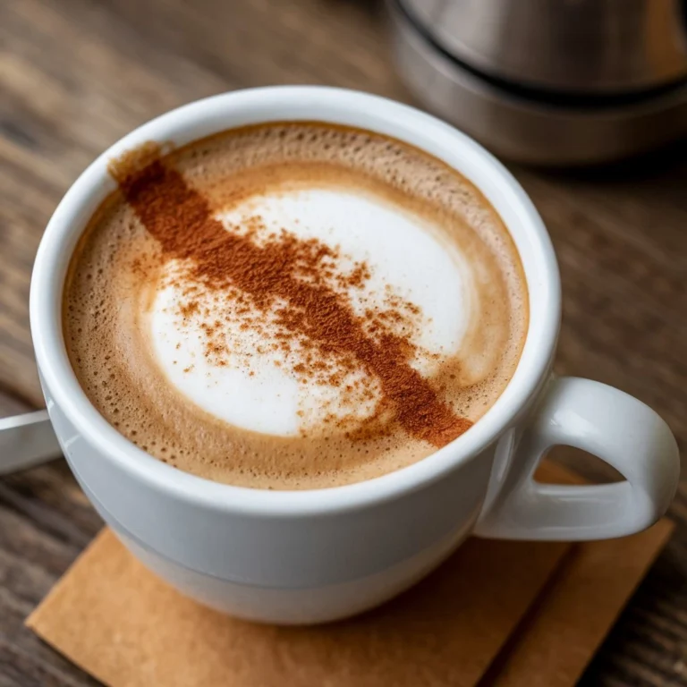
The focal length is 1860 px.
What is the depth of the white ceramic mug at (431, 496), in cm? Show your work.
Endpoints: (0, 426), (668, 426)
Real size ≈ 11.9 cm
Size in the image = 668 - 0 = 668 px
Depth = focal length * real size / size in the image = 1860 * 11.9 / 668 = 33.1 cm
